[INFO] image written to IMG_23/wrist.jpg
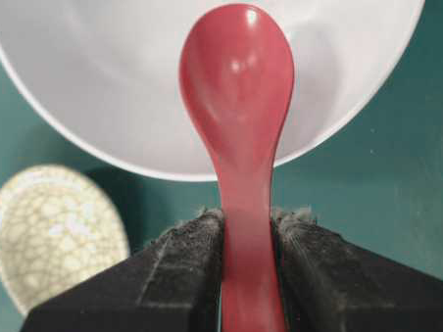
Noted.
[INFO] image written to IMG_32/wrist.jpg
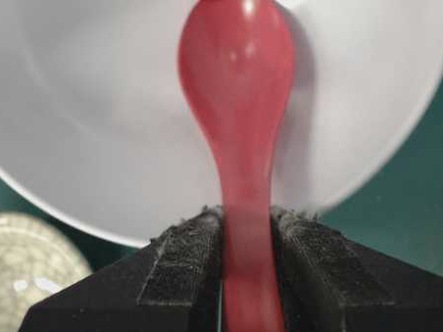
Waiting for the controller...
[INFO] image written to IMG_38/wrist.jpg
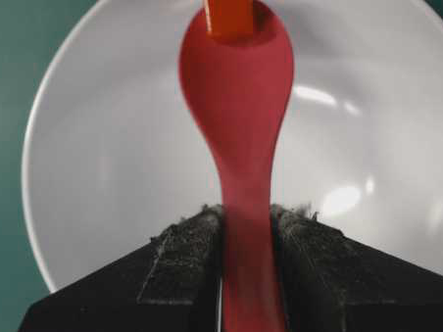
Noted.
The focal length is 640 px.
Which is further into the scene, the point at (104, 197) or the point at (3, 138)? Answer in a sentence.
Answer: The point at (3, 138) is deeper.
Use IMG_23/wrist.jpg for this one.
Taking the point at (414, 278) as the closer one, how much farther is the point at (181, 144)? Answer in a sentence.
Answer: Depth difference is 13.7 cm.
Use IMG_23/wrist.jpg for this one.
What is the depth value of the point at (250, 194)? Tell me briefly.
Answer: Somewhere near 15.8 cm.
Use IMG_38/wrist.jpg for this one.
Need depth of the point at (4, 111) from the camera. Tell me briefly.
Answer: Approximately 28.9 cm.
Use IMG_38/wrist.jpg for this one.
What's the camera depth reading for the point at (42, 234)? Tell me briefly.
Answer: Approximately 21.4 cm.
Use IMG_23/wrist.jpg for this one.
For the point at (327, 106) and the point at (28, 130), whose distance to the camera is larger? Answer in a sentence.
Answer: The point at (28, 130) is further away.
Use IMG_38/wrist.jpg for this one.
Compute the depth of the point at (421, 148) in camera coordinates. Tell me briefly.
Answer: Close to 22.4 cm.
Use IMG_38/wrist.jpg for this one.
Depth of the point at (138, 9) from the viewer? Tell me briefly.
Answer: Roughly 22.1 cm.
